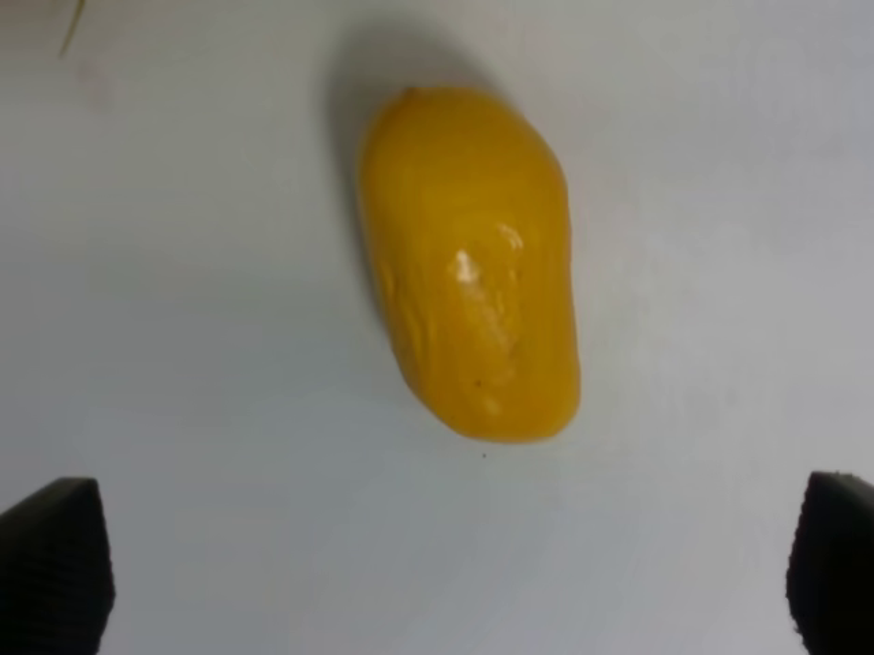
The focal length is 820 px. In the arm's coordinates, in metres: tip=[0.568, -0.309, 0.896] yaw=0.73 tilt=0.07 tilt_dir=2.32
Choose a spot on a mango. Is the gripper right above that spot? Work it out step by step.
Mango: pixel (471, 258)
Spot straight below the gripper: (449, 310)
Error right in the picture ≈ 0.006 m
Error up in the picture ≈ 0.015 m
Picture right, in the arm's axes = (cos(yaw), sin(yaw)) = (cos(0.73), sin(0.73)) = (0.745, 0.667)
Picture up, in the arm's axes = (-sin(yaw), cos(yaw)) = (-0.667, 0.745)
Move = error right · picture right + error up · picture up = 0.006 · (0.745, 0.667) + 0.015 · (-0.667, 0.745) = (-0.006, 0.015) m
Goal = tip + move = (0.568, -0.309) + (-0.006, 0.015) = (0.562, -0.294) m
Length of the move = √((-0.006)² + 0.015²) = 0.016 m
Lined up (within 0.02 m)? 0.016 < 0.02, so yes
